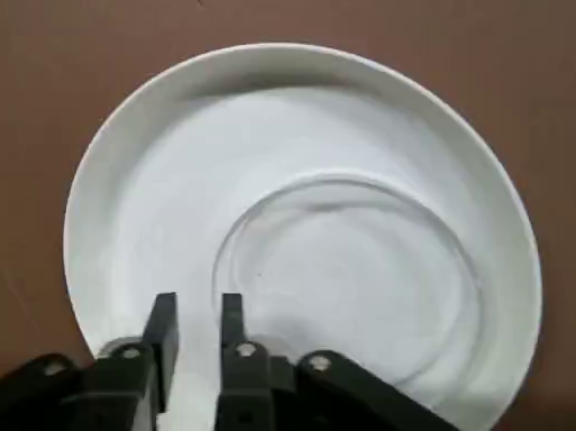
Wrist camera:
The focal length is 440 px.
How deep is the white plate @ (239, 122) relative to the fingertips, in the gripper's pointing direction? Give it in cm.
3.4cm

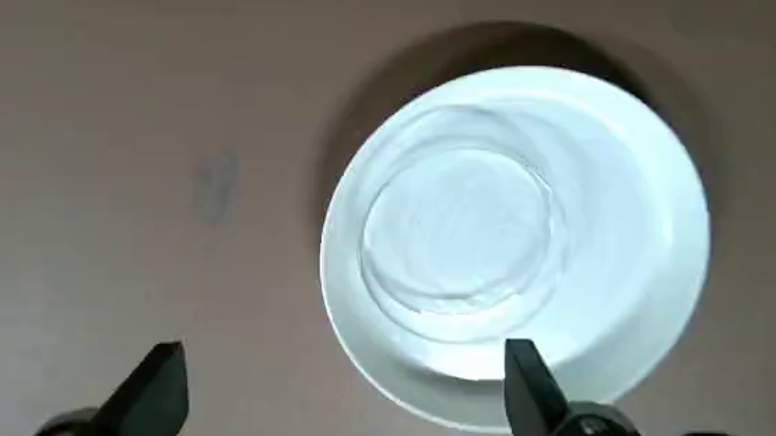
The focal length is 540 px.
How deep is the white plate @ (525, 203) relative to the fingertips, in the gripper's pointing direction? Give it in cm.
11.7cm

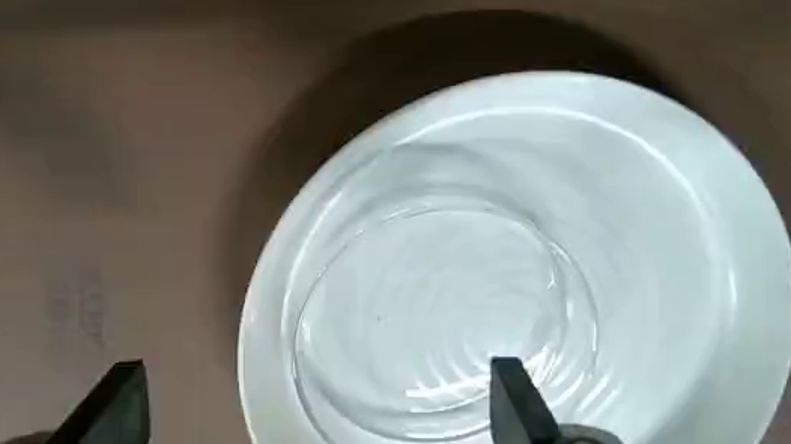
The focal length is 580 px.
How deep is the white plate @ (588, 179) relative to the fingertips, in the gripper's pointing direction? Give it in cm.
4.5cm

